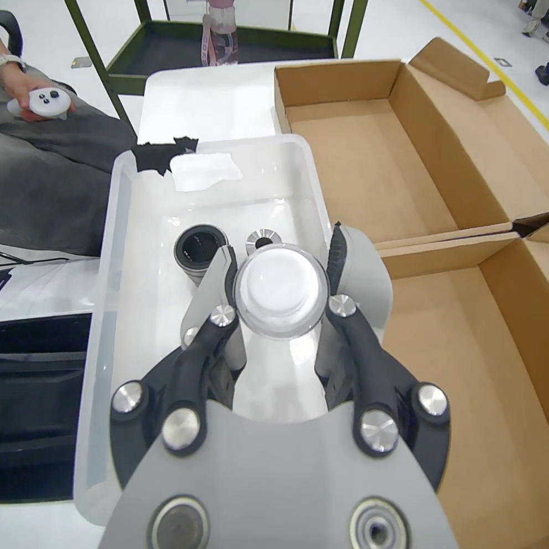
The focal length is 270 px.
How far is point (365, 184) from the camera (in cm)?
37.9
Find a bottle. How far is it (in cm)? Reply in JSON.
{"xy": [218, 46], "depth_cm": 77.3}
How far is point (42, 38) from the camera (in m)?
1.624
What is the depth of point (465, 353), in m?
0.278
